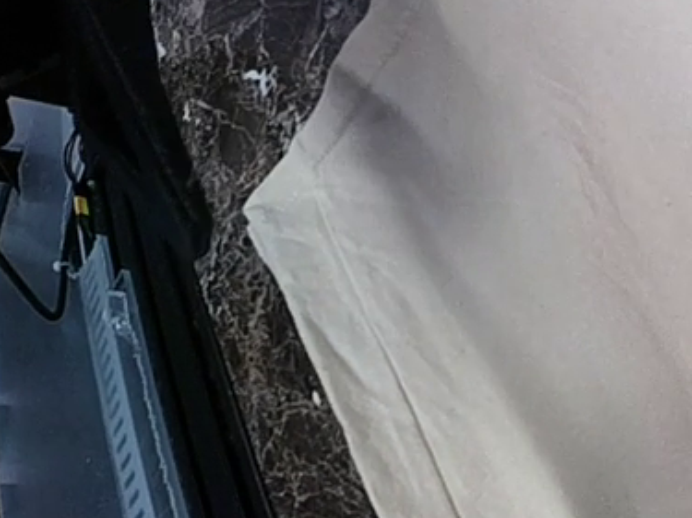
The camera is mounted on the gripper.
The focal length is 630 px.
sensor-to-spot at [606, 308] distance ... 0.128 metres
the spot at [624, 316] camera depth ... 0.124 metres
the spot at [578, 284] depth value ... 0.133 metres
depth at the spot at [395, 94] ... 0.185 metres
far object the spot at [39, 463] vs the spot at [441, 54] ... The spot at [39, 463]
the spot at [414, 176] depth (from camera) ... 0.175 metres
